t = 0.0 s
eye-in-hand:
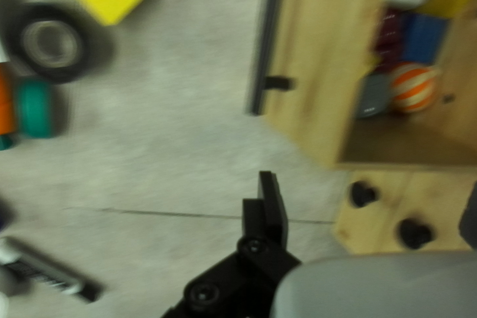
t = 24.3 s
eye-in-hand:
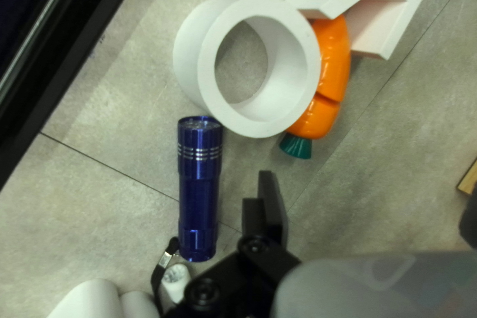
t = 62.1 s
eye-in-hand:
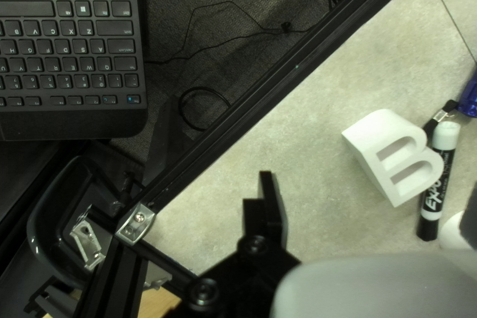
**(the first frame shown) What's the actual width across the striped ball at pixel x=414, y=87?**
around 4.4cm

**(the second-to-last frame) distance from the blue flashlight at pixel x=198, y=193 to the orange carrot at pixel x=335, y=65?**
around 10.2cm

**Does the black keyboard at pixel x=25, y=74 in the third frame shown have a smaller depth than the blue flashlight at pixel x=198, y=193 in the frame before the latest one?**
no

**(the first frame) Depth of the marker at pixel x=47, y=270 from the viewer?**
around 34.9cm

